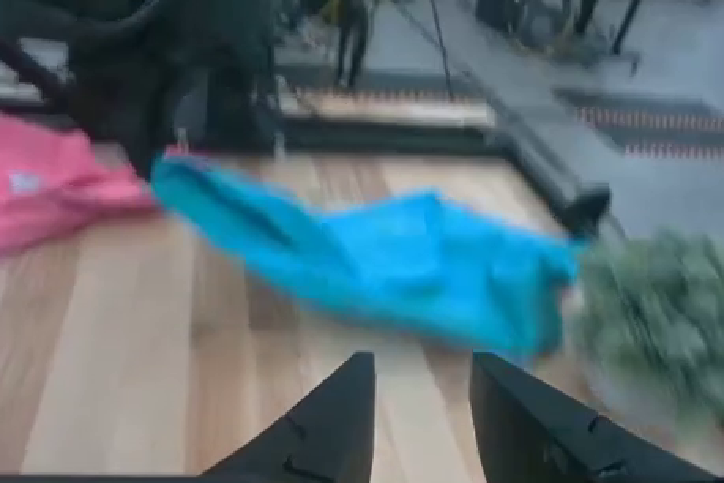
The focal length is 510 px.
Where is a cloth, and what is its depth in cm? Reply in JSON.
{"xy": [401, 262], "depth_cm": 43.5}
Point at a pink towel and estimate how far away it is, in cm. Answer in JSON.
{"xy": [16, 185], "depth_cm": 44.7}
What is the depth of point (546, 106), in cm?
343.9
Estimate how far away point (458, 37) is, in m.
4.366
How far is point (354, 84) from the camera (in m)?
1.474
